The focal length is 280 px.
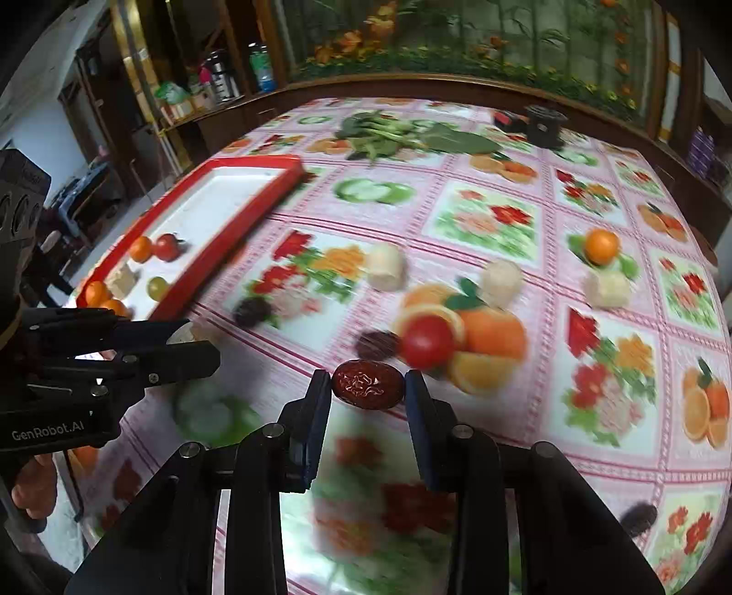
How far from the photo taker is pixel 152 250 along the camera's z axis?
27.0 centimetres

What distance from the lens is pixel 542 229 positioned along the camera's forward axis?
0.215 m

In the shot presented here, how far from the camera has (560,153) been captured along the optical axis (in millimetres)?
312

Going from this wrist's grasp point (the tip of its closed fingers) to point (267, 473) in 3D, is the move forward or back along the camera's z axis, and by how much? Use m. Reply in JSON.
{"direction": "back", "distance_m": 0.068}

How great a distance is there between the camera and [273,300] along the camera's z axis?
0.205 meters

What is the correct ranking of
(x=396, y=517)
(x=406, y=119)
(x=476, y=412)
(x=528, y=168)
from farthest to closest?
(x=406, y=119) > (x=528, y=168) > (x=476, y=412) > (x=396, y=517)

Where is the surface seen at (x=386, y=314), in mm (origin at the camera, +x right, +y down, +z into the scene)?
(15, 6, 185)

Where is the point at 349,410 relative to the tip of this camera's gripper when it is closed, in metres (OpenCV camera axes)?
(-0.009, 0.022, 0.021)

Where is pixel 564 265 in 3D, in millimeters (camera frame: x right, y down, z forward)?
(165, -33, 188)

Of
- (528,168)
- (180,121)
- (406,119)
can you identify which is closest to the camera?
(528,168)

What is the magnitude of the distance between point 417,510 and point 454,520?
0.020m

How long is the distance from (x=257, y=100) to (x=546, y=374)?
1.612 meters

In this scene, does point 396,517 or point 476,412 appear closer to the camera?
point 396,517

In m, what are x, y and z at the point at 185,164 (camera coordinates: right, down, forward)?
(-1.370, -1.083, 1.650)

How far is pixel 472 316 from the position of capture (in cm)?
17.5

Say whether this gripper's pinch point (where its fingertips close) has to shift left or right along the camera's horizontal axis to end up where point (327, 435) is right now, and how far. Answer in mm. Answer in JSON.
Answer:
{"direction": "left", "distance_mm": 21}

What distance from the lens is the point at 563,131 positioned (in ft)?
1.175

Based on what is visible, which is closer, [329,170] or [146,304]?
[146,304]

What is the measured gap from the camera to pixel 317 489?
0.407ft

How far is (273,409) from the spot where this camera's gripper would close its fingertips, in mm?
66

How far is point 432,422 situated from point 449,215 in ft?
0.656

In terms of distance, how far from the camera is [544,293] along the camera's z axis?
0.578 ft

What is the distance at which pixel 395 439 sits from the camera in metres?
0.137

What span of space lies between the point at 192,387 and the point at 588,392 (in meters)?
0.265

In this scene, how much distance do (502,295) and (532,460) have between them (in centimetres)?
12.1

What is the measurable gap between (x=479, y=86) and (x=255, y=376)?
122.8 cm

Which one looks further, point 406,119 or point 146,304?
point 406,119
